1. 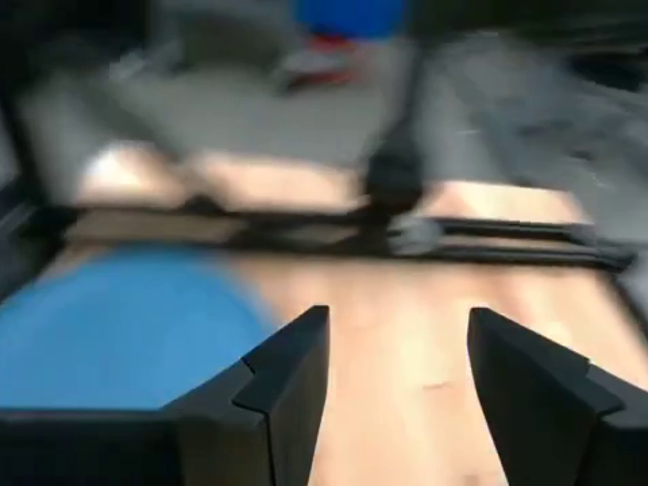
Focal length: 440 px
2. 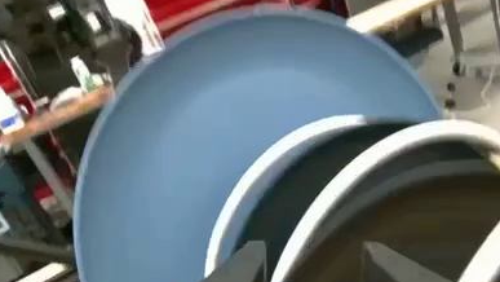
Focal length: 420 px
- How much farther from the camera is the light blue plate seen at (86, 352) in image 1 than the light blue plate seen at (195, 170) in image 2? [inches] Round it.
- 5 inches
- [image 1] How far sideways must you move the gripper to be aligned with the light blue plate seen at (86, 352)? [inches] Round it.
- Left 10 inches
